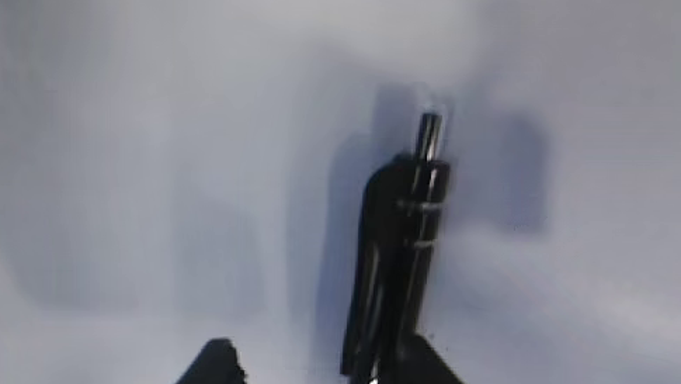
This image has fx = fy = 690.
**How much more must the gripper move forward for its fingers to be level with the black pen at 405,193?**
Approximately 2.3 cm

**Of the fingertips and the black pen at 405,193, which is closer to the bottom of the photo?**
The fingertips

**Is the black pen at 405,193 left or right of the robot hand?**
Right

